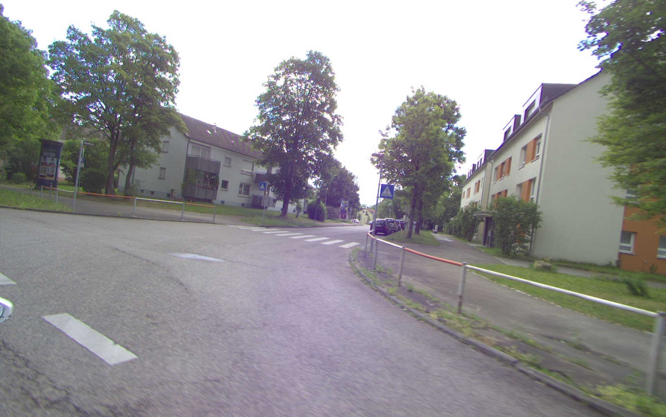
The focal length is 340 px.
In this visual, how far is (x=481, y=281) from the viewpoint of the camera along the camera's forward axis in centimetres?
1017

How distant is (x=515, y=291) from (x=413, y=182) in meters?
13.7

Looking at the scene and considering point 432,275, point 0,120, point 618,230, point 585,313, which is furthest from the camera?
point 0,120

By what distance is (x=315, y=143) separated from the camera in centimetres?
3302

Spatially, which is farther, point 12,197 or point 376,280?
point 12,197

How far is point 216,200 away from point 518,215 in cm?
2966

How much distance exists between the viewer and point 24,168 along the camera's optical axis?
3550 cm

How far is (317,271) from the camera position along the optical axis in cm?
919

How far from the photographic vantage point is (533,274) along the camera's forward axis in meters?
12.9

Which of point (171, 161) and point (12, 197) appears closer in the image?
point (12, 197)

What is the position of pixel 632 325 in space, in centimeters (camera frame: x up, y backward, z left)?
(-206, -683, -595)

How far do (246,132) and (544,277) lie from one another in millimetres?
29523

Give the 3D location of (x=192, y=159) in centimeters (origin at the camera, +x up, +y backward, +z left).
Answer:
(546, -3352, 1393)

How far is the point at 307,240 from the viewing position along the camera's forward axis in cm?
1776

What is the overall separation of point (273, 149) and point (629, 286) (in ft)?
115

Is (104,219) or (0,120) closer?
(104,219)

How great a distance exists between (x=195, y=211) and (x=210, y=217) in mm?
3942

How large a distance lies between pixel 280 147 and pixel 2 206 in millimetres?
25817

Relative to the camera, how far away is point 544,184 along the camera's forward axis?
20.3 meters

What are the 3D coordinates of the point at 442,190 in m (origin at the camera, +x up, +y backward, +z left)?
(1.87, -24.29, -7.63)

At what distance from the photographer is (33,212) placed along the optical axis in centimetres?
1568

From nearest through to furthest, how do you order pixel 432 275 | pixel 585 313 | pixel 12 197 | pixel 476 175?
pixel 585 313, pixel 432 275, pixel 12 197, pixel 476 175

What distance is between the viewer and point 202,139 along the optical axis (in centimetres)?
3493
